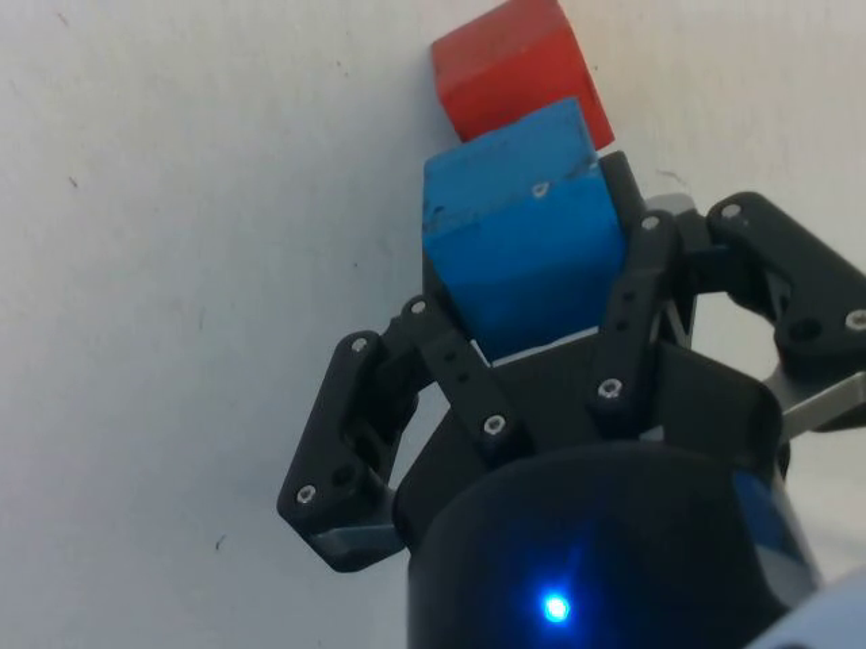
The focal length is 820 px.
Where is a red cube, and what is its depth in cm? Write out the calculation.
Position in the image: (512, 61)
Edge pixels: (451, 118), (584, 62)
Span in the image = √((584 - 451)² + (118 - 62)²) = 144 px
Actual span ≈ 4.9 cm
Distance = focal length · actual span / span in the image = 820 · 4.9 / 144 = 27.9 cm
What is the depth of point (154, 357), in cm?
41.7
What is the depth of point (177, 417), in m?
0.442
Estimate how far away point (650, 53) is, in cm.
33.0
